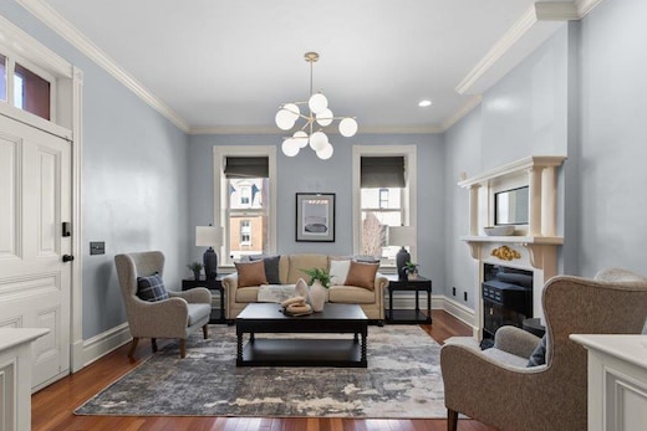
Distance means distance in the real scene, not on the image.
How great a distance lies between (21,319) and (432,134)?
5.39 meters

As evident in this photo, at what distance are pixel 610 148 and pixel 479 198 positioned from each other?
5.56 ft

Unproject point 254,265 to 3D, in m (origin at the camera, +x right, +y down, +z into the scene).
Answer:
(-0.94, 0.68, 5.13)

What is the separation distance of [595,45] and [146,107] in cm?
431

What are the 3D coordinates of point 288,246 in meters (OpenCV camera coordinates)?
(-0.55, 0.49, 5.87)

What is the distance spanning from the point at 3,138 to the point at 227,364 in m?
2.36

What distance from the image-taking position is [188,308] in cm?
359

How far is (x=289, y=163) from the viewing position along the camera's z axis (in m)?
5.90

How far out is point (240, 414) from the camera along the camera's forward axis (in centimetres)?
237

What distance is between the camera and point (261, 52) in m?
3.48

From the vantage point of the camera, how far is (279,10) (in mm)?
2846

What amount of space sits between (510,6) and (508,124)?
1.15 meters

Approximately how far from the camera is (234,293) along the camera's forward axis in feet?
15.8

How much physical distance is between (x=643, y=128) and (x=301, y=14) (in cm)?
233

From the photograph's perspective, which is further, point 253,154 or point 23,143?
point 253,154

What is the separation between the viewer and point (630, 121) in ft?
7.90

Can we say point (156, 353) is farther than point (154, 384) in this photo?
Yes

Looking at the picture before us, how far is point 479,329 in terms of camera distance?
4042 mm

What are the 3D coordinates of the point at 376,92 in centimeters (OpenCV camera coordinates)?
(60, -141, 449)

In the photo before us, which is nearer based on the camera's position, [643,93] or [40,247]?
[643,93]

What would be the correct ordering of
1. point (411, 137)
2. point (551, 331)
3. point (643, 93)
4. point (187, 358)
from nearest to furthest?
1. point (551, 331)
2. point (643, 93)
3. point (187, 358)
4. point (411, 137)

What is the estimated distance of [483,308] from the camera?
13.0 feet

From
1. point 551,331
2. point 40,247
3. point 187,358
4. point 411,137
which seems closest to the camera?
point 551,331
